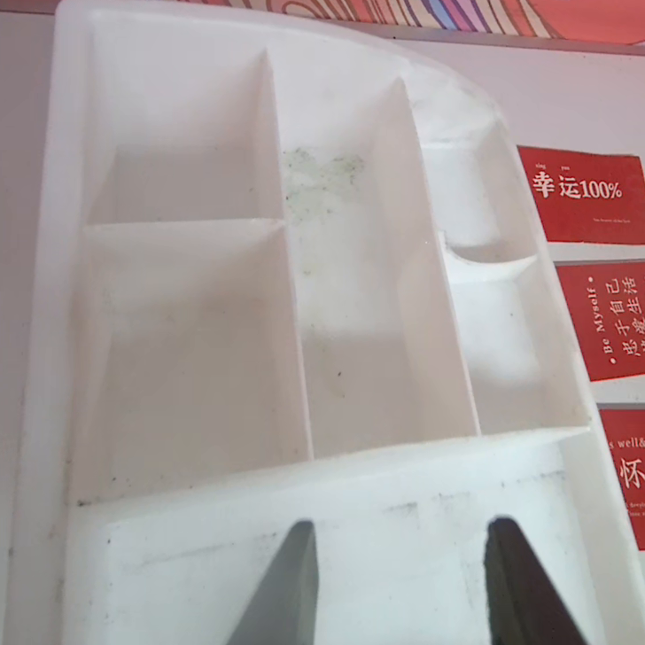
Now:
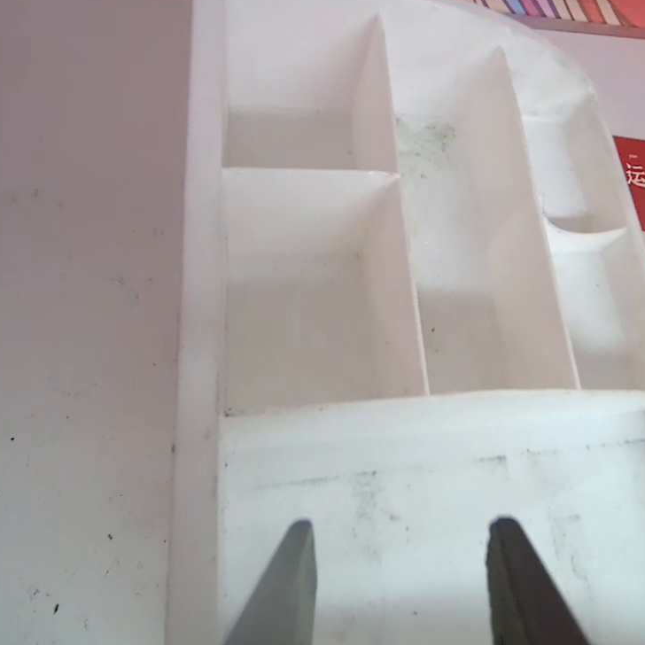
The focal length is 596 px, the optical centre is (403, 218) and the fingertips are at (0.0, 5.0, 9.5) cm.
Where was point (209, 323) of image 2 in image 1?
[57, 406]
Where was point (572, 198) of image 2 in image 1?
[485, 225]
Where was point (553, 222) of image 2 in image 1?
[460, 255]
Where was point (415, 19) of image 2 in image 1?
[307, 53]
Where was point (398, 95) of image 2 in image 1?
[291, 133]
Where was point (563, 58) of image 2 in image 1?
[468, 86]
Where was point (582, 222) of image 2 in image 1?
[495, 250]
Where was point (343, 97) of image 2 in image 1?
[240, 131]
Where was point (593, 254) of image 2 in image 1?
[506, 282]
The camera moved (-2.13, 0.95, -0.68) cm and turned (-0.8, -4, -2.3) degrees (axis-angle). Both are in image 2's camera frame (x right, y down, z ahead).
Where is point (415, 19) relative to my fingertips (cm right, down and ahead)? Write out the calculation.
Same point in image 1: (307, 53)
Lens distortion: small
Without the rotation = (307, 53) rotated by (0.8, 4, 2.3) degrees = (356, 43)
Shift in x = 356 - 415 = -59 px
Pixels from centre = 356 - 403 = -47 px
Depth = (focal length × move right - pixels from centre × move ahead) / shift = (596 × (-2.13) - (-47) × (-0.68)) / (-59) = (-1269.48 - 31.96) / (-59) = -1301.44 / (-59) = 22.1 cm
Right of the camera ≈ 0.5 cm
Down from the camera ≈ -6.9 cm
From the fingertips = (right, down, depth) - fingertips = (0.5, -6.9, 22.1) - (0.0, 5.0, 9.5) = (0.5, -11.9, 12.6) cm
Between the fingers? no
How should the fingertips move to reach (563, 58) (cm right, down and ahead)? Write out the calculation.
Same point in image 1: (468, 86)
Lens distortion: small
Without the rotation = (468, 86) rotated by (0.8, 4, 2.3) degrees = (516, 79)
Shift in x = 516 - 563 = -47 px
Pixels from centre = 516 - 403 = 113 px
Depth = (focal length × move right - pixels from centre × move ahead) / shift = (596 × (-2.13) - 113 × (-0.68)) / (-47) = (-1269.48 - (-76.84)) / (-47) = -1192.64 / (-47) = 25.4 cm
Right of the camera ≈ 6.8 cm
Down from the camera ≈ -6.4 cm
From the fingertips = (right, down, depth) - fingertips = (6.8, -6.4, 25.4) - (0.0, 5.0, 9.5) = (6.8, -11.4, 15.9) cm
Between the fingers? no
